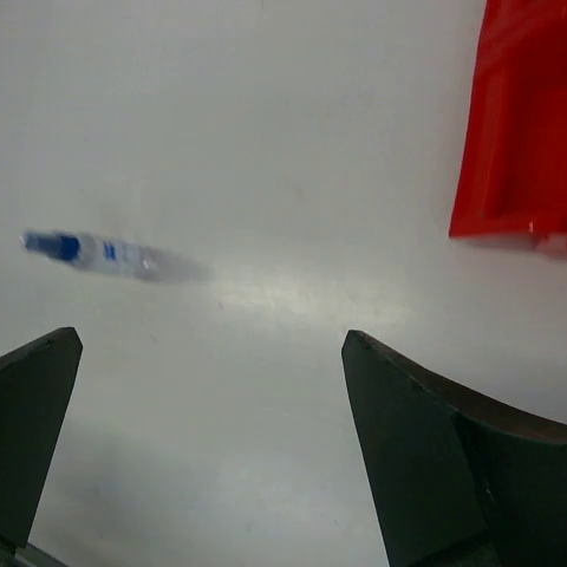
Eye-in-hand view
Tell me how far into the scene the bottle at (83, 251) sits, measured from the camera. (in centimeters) about 36.5 centimeters
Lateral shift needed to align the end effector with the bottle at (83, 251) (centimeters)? left 10.8 centimeters
